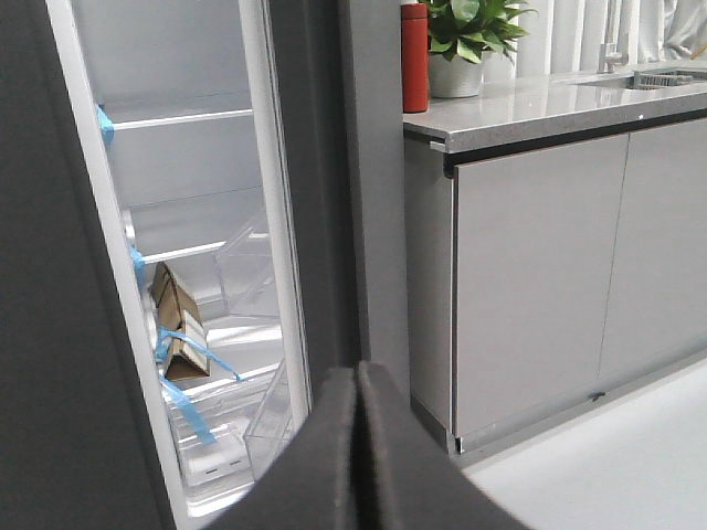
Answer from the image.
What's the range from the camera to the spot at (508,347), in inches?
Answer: about 52.1 in
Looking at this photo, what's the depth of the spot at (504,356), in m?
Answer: about 1.326 m
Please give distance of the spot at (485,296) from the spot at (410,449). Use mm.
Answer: about 1191 mm
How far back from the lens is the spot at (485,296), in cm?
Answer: about 123.1 cm
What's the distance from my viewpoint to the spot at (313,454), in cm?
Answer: about 7.9 cm
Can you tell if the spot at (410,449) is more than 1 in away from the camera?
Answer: yes
